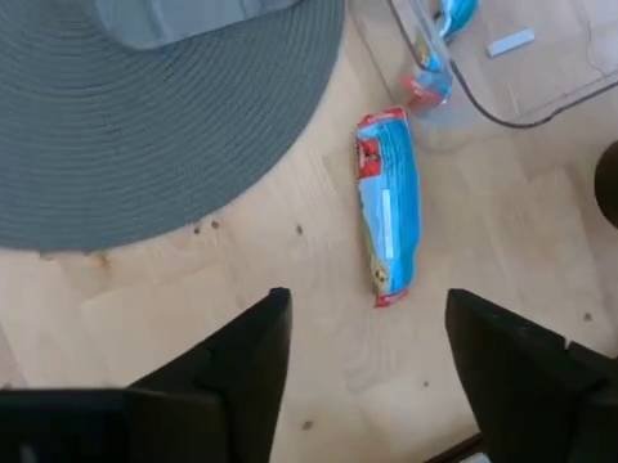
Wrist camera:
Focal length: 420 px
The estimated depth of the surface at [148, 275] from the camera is 28 centimeters.
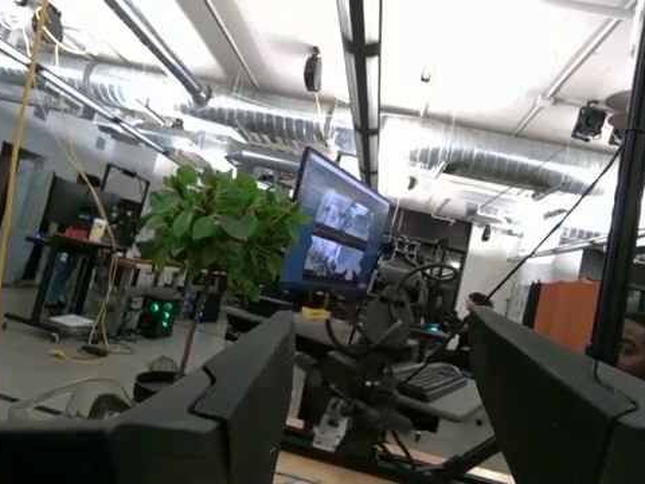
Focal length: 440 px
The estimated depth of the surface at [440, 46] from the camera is 330 centimeters.
